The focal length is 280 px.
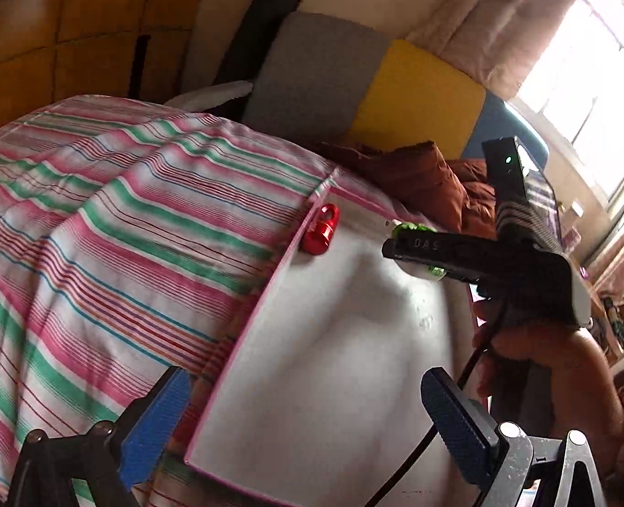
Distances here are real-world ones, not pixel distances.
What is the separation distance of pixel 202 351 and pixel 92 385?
7.8 centimetres

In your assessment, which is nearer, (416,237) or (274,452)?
(274,452)

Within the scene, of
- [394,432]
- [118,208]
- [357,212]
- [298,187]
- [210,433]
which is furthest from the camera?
[298,187]

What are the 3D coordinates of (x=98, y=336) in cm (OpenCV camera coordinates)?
(-14.1, 5.0, 14.0)

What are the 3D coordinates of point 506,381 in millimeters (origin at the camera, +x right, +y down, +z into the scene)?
(117, 72, 125)

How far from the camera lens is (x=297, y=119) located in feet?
2.95

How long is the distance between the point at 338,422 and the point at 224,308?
0.368 feet

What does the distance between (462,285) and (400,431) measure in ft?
0.61

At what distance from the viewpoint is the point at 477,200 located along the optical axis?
0.49 m

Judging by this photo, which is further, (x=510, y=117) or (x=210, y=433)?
(x=510, y=117)

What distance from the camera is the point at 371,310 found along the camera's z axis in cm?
23.7

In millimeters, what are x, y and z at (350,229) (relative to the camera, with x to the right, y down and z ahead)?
(43, -28, 315)

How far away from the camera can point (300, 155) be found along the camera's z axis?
428mm

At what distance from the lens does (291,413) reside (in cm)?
15.0

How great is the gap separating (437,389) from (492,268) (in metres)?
0.08

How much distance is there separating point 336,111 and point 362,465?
95.4 cm

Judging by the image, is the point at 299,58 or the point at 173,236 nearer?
the point at 173,236

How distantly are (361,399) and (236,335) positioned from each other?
3.82 inches

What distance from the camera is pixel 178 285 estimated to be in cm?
19.5

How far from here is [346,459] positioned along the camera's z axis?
137 millimetres

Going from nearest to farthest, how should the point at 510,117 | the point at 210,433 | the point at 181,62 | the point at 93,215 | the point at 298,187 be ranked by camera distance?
the point at 210,433, the point at 93,215, the point at 298,187, the point at 510,117, the point at 181,62

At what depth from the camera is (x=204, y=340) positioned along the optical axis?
6.70 inches

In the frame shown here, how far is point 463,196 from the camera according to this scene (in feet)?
1.44
